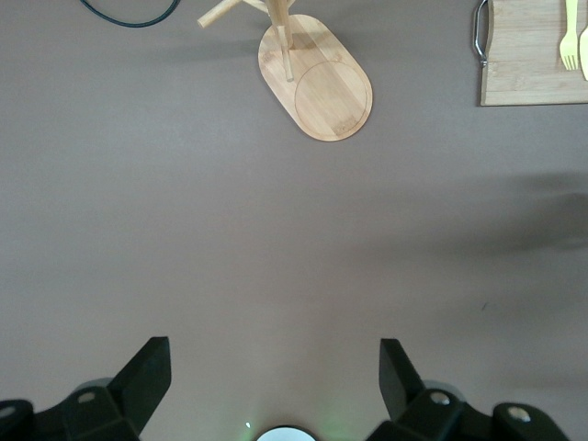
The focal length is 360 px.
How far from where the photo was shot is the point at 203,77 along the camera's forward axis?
23.61 inches

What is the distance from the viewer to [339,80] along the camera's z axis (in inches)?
23.05

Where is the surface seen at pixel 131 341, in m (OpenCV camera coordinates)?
(-0.327, 0.231, 0.700)

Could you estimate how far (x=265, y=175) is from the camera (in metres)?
0.628

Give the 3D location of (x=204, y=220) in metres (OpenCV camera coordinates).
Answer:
(-0.168, -0.008, 0.647)

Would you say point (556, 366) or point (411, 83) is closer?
point (411, 83)

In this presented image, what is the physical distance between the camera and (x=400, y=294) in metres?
0.662

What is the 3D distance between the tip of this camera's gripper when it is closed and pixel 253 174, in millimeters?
493

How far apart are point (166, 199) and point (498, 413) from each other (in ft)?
2.052

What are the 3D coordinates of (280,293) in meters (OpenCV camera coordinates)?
(-0.031, 0.130, 0.670)

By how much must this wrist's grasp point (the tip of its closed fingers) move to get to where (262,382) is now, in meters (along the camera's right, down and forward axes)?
(-0.059, 0.253, 0.544)

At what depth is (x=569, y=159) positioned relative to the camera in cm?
60.6

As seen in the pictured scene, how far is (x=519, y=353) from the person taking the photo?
67.7 cm

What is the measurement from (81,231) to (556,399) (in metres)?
0.969

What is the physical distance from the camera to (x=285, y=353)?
693 millimetres

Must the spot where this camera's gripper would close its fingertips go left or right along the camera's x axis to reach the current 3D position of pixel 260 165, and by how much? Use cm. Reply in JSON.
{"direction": "left", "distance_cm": 5.4}

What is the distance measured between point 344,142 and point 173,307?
1.454 ft

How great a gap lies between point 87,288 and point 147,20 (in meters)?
0.495

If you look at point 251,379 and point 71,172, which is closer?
point 71,172

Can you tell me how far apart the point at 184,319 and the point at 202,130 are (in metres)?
0.358

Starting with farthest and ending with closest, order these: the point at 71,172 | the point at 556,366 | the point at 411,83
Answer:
1. the point at 556,366
2. the point at 71,172
3. the point at 411,83

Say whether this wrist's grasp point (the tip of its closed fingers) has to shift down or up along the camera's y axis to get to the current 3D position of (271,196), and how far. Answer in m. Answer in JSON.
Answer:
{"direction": "up", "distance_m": 0.113}

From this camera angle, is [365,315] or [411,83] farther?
[365,315]

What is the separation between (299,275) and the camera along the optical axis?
2.171ft

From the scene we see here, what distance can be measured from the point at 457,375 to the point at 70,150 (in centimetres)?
83.7

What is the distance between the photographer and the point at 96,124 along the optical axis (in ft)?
2.035

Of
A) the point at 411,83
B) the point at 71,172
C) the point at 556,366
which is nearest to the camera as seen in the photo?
the point at 411,83
